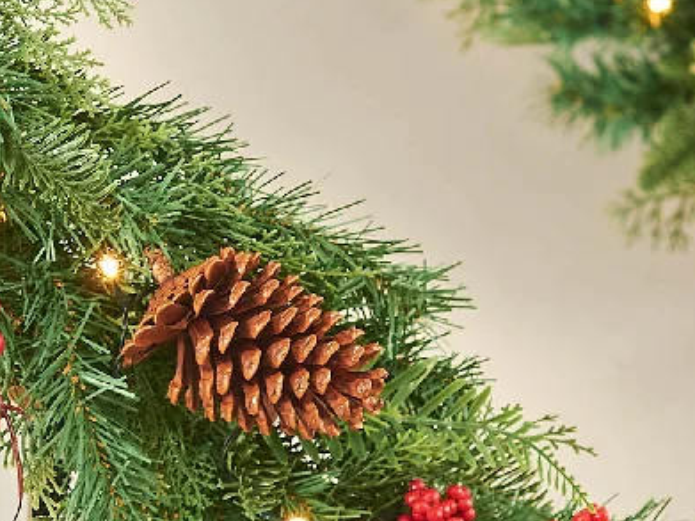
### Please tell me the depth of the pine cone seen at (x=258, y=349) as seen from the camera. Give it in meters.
~0.505 m

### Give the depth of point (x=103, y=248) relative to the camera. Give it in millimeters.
~527 mm

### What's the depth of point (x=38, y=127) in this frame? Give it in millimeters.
~521 mm

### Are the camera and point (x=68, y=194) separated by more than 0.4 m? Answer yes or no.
yes

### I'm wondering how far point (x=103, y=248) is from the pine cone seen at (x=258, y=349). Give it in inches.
~2.2 in

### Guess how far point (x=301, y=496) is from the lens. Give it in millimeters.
~531 mm

